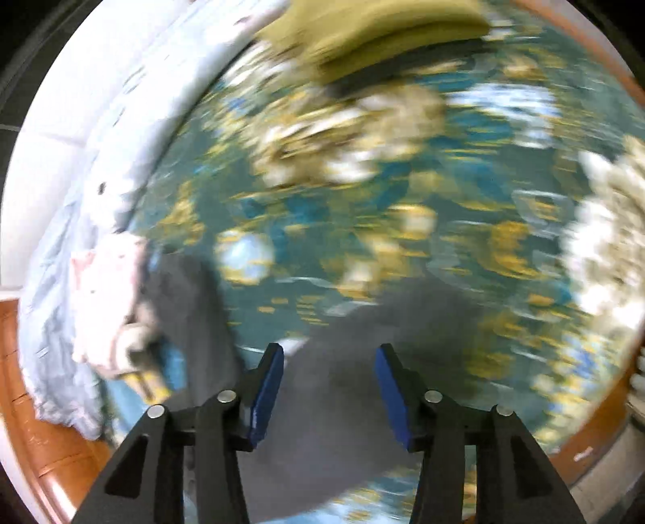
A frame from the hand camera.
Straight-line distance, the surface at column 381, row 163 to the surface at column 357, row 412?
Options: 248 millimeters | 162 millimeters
248 millimeters
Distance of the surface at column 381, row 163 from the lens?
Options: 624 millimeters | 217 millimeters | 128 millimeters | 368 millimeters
217 millimeters
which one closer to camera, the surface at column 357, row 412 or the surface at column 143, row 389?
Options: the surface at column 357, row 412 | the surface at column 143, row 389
the surface at column 357, row 412
